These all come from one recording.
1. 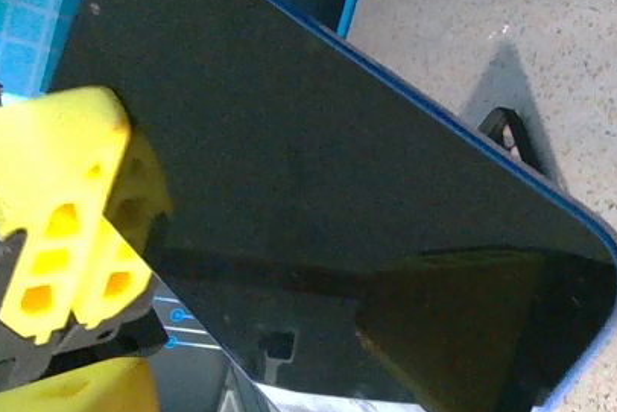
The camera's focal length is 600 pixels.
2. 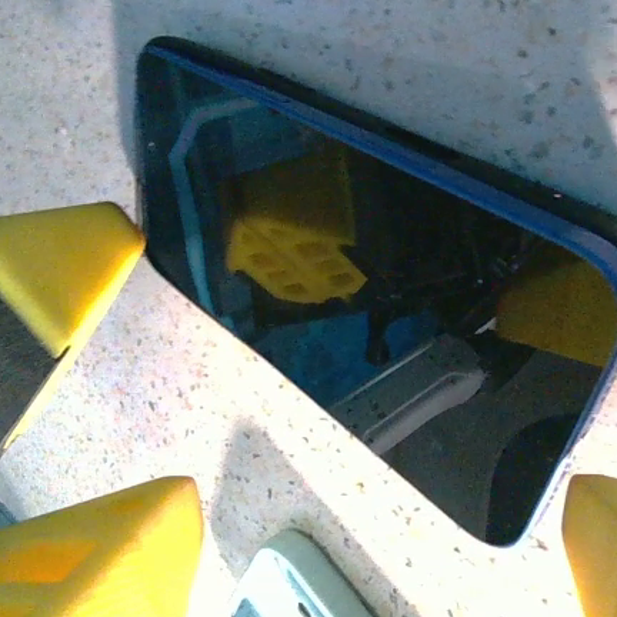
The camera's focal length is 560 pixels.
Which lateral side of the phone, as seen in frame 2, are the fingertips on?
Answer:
left
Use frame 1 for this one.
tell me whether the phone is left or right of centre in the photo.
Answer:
right
